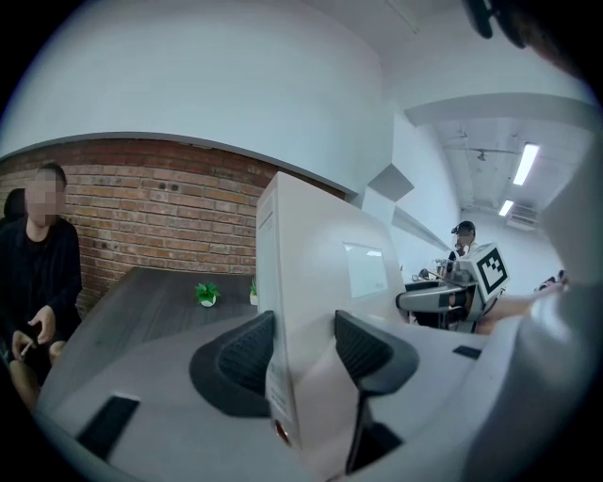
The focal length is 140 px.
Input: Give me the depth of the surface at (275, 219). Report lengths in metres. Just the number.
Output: 0.106
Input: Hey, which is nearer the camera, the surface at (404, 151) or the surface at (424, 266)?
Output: surface at (404, 151)
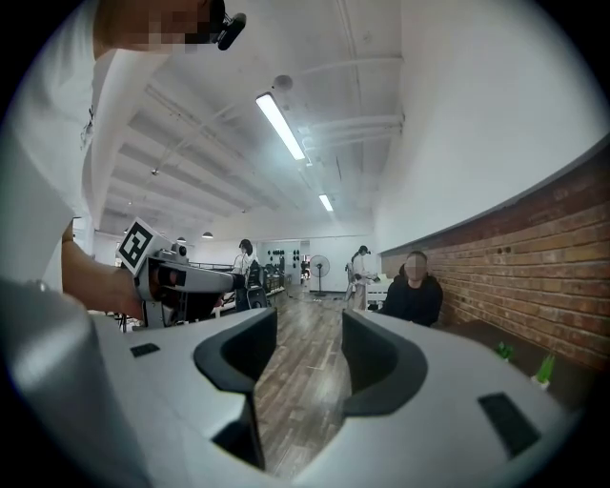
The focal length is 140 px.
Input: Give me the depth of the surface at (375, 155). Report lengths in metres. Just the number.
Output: 2.342
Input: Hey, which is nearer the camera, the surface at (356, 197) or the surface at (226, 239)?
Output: surface at (356, 197)
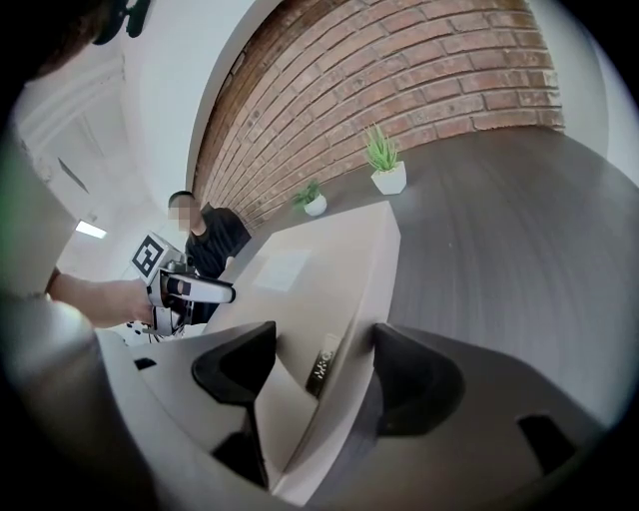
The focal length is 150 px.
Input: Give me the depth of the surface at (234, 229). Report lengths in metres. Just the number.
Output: 0.894
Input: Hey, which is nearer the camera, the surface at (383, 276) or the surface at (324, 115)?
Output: surface at (383, 276)
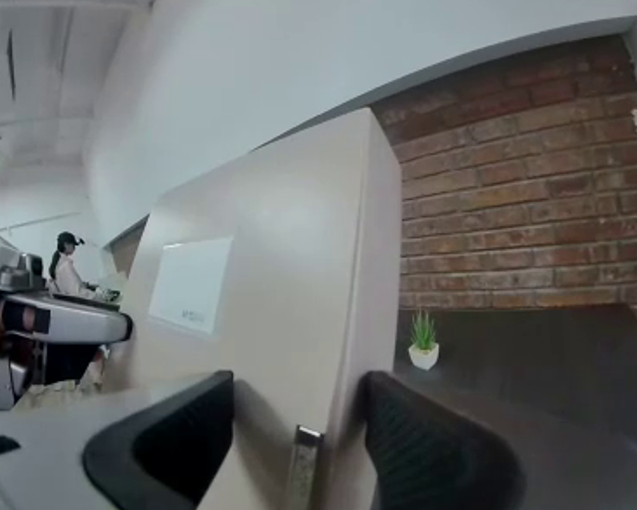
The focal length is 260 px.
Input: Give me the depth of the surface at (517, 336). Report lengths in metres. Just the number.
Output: 0.547
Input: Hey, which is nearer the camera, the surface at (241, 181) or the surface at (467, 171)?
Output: surface at (241, 181)
